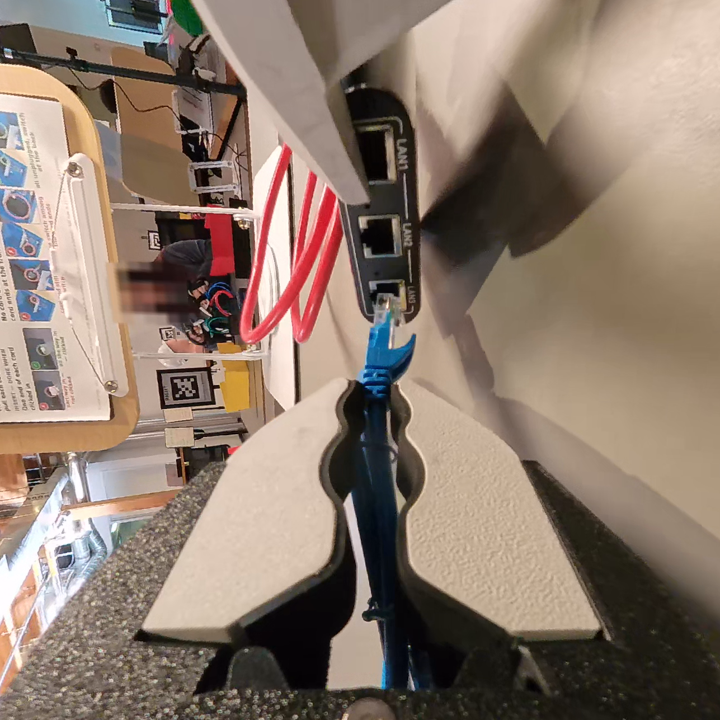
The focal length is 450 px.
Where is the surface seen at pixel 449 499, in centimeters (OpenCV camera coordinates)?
(1.7, 2.7, 8.2)

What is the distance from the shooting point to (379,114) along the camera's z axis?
11.3 centimetres

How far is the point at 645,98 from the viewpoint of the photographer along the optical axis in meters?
0.101

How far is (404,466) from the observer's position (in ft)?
0.319

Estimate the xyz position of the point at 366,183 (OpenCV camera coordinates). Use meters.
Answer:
(0.002, -0.043, 0.119)

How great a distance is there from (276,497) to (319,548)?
0.051ft

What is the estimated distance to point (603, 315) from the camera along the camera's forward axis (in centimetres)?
10.9

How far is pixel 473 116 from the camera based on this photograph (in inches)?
6.16

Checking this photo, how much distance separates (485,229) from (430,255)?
3.5 centimetres

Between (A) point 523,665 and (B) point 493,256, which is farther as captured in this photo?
(B) point 493,256

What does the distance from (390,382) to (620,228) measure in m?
0.069

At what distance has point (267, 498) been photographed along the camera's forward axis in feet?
0.272

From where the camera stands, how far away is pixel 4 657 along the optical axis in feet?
15.228

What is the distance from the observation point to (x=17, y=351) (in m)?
0.446

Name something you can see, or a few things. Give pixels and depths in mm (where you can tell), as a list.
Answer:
- blue plug (385, 323): 144 mm
- blue cord (376, 494)

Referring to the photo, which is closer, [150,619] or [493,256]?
[150,619]

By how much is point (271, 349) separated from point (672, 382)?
1.413 feet
